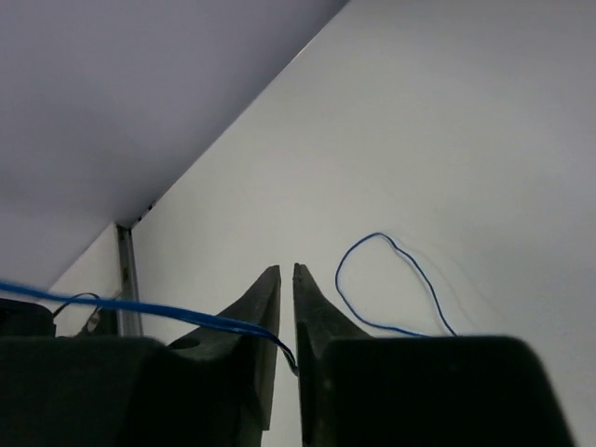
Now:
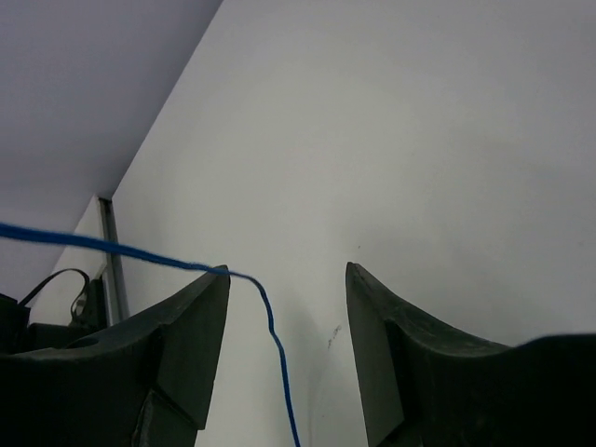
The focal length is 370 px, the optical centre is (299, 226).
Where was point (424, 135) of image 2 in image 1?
[396, 277]
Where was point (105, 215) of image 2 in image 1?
[119, 241]
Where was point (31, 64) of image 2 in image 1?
[90, 113]
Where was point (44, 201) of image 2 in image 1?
[66, 220]
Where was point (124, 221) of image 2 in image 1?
[144, 256]
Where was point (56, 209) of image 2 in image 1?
[75, 227]
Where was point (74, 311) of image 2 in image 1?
[88, 328]
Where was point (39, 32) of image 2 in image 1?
[105, 90]
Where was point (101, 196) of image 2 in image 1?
[118, 224]
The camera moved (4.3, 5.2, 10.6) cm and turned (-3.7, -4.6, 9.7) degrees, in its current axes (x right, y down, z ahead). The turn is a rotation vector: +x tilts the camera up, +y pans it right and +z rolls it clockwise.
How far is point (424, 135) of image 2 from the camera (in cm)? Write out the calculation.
Match in image 1: (396, 277)
Lens distortion: small
With the camera's turn undone = (396, 277) rotated by (3.7, 4.6, -9.7) degrees = (433, 234)
Disparity in y = 234 - 135 = 99 px
Pixels from centre = 234 - 226 = 8 px
Depth = (focal length * move down - pixels from centre * move ahead) / disparity = (370 * 5.2 - 8 * 10.6) / 99 = (1924 - 84.8) / 99 = 1839.2 / 99 = 18.6 cm
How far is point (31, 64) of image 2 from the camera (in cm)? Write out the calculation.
Match in image 1: (90, 113)
Lens distortion: small
With the camera's turn undone = (90, 113) rotated by (3.7, 4.6, -9.7) degrees = (107, 126)
Disparity in x = 107 - 31 = 76 px
Pixels from centre = 107 - 299 = -192 px
Depth = (focal length * move right - pixels from centre * move ahead) / disparity = (370 * 4.3 - (-192) * 10.6) / 76 = (1591 - (-2035.2)) / 76 = 3626.2 / 76 = 47.7 cm
